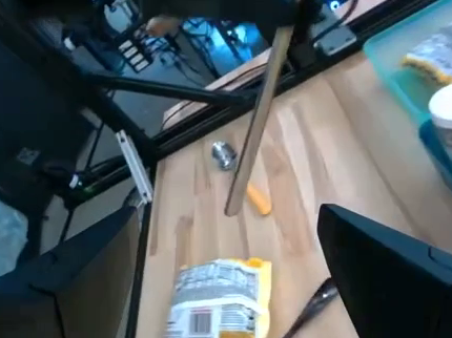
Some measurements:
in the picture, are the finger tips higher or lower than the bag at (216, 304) higher
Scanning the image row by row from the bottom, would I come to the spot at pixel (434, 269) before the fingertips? yes
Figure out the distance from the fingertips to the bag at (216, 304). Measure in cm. 30.1 cm
